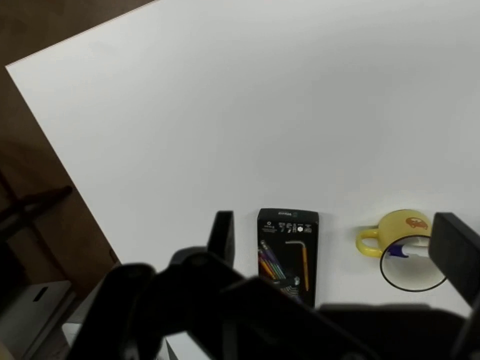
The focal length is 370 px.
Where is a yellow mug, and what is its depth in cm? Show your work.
Location: (405, 223)
Opposite edges: (356, 246), (427, 217)
Apparent size = √((427 - 356)² + (246 - 217)²) = 77 px
True size ≈ 11.6 cm
Depth = focal length · true size / apparent size = 370 · 11.6 / 77 = 55.7 cm
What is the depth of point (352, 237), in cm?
60.4
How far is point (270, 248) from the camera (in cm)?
59.6
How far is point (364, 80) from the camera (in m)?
0.500
